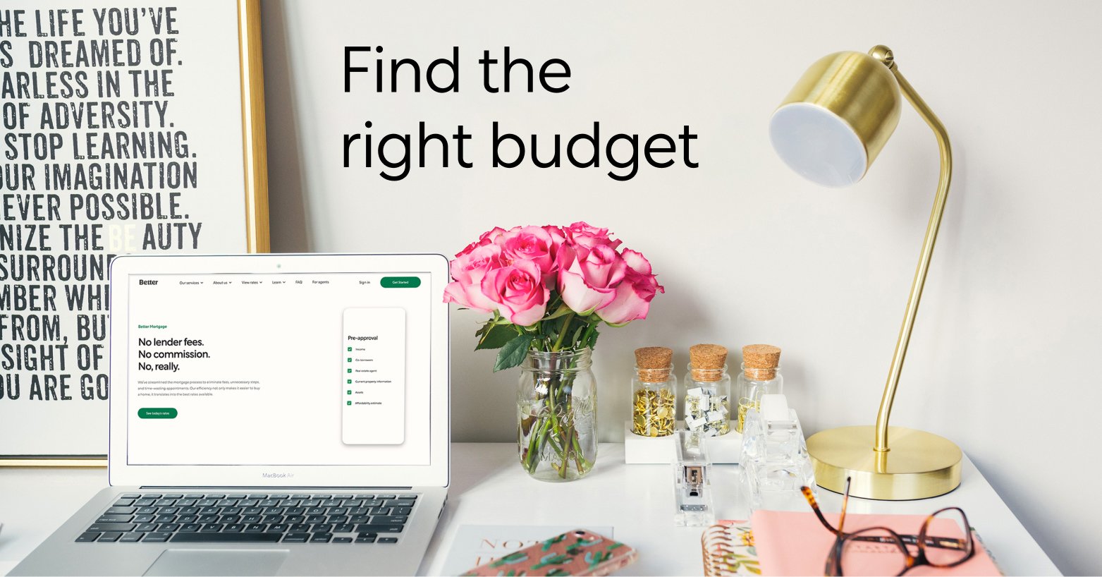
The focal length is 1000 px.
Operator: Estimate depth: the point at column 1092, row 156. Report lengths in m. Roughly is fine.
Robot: Around 1.01 metres
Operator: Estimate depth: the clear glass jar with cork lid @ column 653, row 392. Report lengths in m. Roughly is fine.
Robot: Around 1.02 metres
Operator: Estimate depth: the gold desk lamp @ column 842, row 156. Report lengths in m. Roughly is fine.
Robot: Around 0.86 metres
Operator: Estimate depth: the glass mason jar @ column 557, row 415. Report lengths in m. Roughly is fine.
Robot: Around 0.96 metres
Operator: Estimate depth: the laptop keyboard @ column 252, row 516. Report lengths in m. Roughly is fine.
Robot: Around 0.87 metres
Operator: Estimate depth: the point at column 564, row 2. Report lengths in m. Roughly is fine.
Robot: Around 1.03 metres
